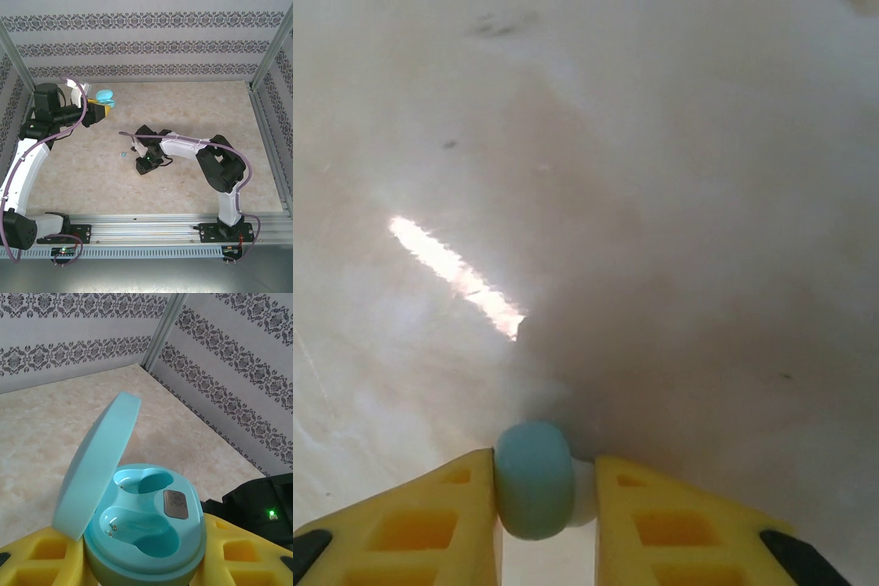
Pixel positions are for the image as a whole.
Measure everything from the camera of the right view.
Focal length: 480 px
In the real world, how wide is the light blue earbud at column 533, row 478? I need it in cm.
1.4 cm.
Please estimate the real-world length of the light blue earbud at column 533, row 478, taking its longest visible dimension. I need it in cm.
2.0 cm.
